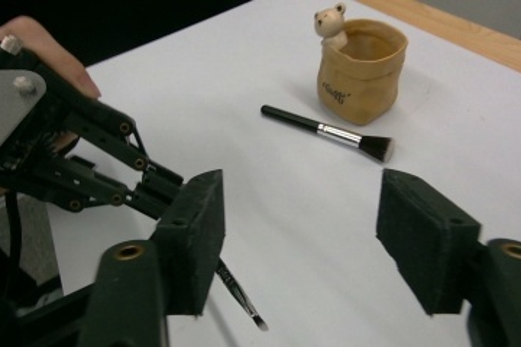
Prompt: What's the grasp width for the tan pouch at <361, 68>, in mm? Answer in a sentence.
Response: Side to side, the width of the tan pouch at <361, 68> is about 74 millimetres.

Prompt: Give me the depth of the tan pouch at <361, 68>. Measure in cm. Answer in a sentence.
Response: The camera sees the tan pouch at <361, 68> at a depth of 27.4 centimetres.

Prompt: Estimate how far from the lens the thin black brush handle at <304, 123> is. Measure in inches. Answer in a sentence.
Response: The range from the camera to the thin black brush handle at <304, 123> is 13.0 inches.

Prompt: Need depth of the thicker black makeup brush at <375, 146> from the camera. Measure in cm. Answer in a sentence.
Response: The thicker black makeup brush at <375, 146> lies at roughly 29.1 centimetres from the camera.

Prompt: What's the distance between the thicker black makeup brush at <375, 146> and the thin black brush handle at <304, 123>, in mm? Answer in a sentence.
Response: The distance from the thicker black makeup brush at <375, 146> to the thin black brush handle at <304, 123> is 78 millimetres.

